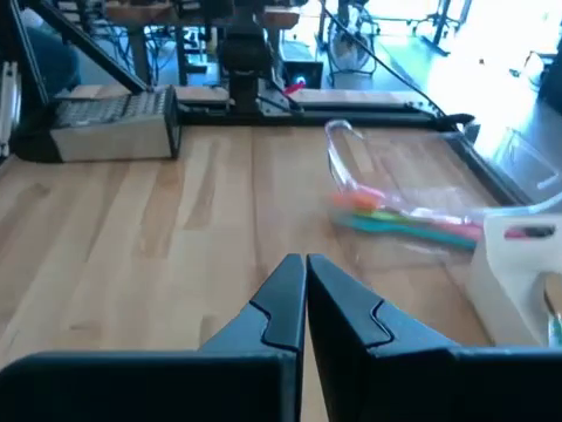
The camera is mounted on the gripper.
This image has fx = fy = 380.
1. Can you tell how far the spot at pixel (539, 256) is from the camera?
16.3 inches
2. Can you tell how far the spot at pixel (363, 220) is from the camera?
19.1 inches
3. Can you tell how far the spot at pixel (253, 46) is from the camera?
24.0 inches
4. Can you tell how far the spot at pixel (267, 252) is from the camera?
17.4 inches
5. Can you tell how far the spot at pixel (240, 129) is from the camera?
27.1 inches
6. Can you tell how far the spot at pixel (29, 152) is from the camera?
22.2 inches
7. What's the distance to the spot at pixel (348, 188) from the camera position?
20.9 inches
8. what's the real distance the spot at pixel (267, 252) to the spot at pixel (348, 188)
6.3 inches
